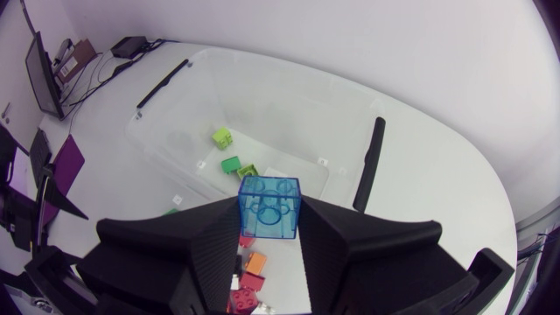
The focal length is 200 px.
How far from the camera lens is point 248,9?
1.484ft

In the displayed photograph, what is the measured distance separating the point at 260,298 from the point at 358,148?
0.869 feet

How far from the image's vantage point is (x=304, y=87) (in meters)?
0.250

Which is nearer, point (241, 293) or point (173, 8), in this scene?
point (241, 293)

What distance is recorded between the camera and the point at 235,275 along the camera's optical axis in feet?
0.807

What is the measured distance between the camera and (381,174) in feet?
1.123

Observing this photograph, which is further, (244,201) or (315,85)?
(315,85)

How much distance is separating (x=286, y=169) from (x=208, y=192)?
214 millimetres

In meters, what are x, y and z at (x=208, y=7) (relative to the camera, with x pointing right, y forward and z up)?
(-0.198, 0.489, 0.440)

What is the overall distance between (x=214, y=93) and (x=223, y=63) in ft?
0.222

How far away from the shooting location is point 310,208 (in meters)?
0.077

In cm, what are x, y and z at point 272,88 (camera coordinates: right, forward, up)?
(0.1, 27.7, 8.4)

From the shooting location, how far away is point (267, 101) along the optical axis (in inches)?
11.82

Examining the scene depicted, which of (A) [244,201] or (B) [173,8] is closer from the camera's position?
(A) [244,201]

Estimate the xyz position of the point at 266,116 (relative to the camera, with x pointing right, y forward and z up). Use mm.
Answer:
(-9, 328, 51)

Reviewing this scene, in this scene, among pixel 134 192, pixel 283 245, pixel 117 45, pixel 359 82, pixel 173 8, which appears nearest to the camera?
pixel 283 245

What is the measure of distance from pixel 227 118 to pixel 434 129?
51.2 cm

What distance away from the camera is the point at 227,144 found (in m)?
0.385

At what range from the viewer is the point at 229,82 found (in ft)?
1.002

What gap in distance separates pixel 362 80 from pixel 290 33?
0.760ft

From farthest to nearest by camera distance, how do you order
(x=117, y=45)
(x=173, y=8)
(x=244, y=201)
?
(x=117, y=45)
(x=173, y=8)
(x=244, y=201)

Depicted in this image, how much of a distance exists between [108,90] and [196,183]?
73.4cm

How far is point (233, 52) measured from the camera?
0.265 meters
